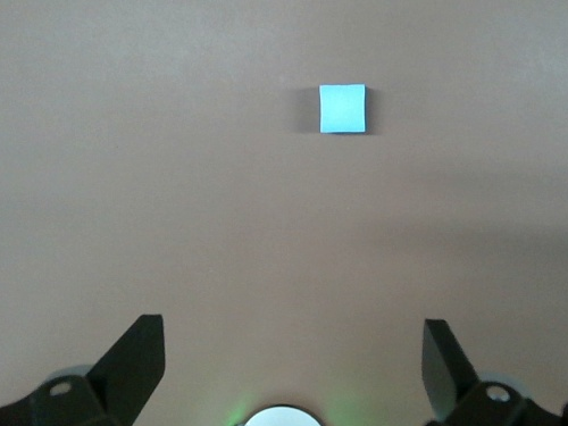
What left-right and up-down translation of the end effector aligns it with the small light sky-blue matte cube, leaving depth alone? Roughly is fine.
36 mm right, 124 mm up
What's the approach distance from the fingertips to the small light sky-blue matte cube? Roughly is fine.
416 mm
